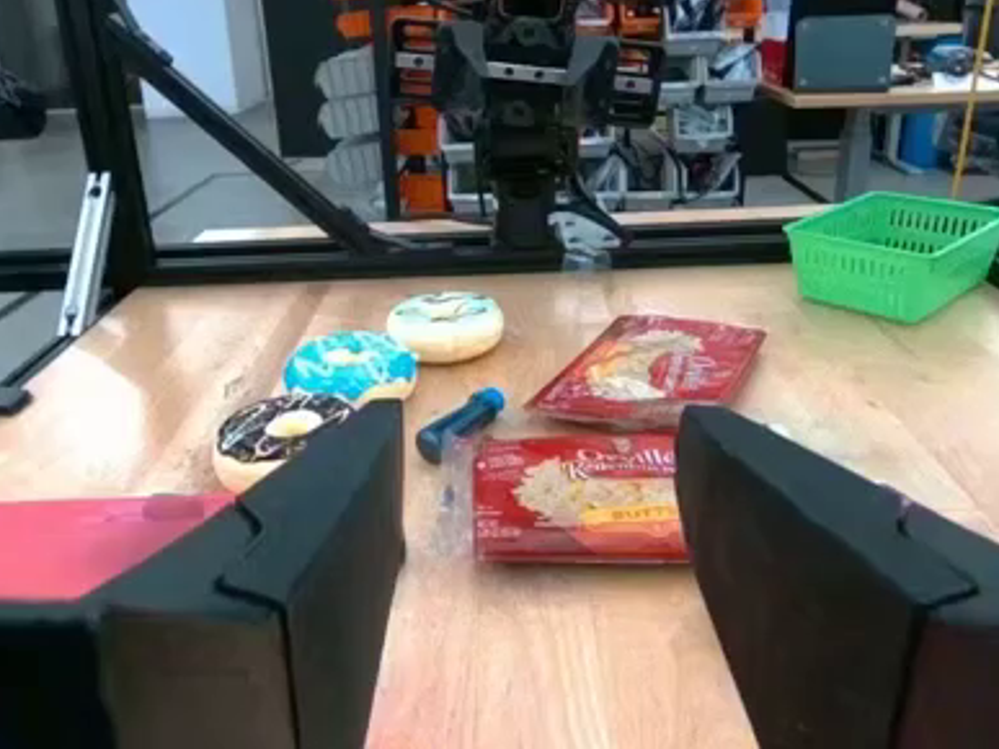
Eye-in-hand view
Does the end effector need a leftward or rightward shift to align with the red popcorn packet at (667, 362)? Right.
Project the fingertip-to-red popcorn packet at (667, 362) vector onto the approach axis: how long is it? 37.9 cm.
